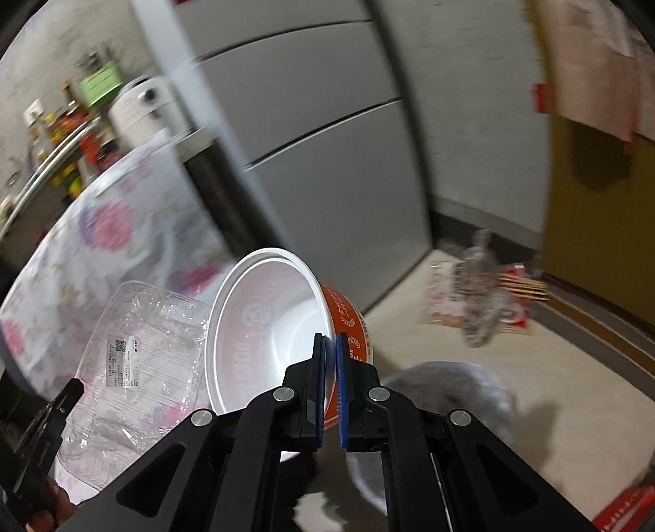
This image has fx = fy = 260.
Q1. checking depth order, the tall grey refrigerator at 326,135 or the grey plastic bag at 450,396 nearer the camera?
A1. The grey plastic bag.

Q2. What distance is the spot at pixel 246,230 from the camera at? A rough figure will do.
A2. About 719 millimeters.

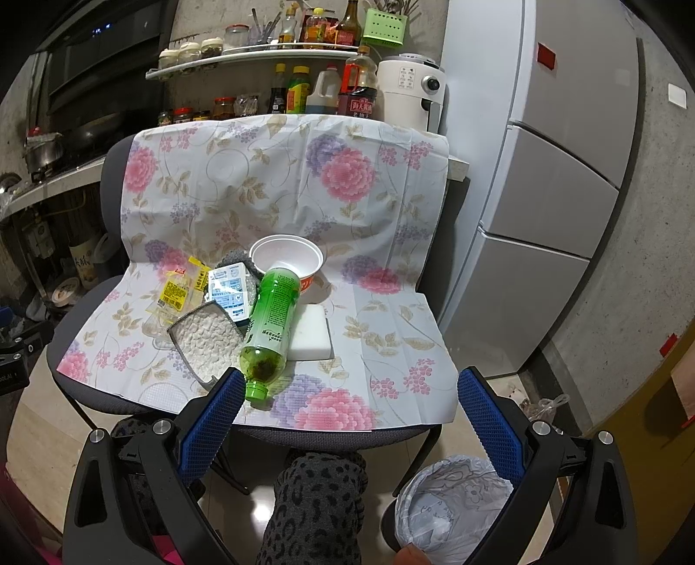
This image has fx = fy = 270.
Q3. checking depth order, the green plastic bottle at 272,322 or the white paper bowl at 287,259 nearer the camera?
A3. The green plastic bottle.

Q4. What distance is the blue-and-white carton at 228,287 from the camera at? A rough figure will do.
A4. About 401 millimeters.

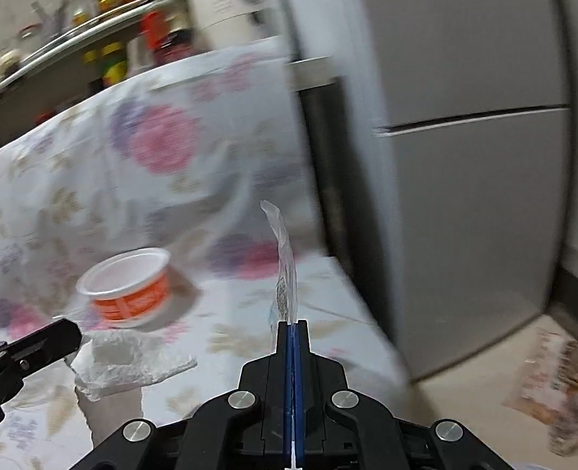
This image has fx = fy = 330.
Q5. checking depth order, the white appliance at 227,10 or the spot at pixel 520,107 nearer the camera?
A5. The spot at pixel 520,107.

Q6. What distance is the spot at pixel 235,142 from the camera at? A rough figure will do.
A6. About 471 millimeters.

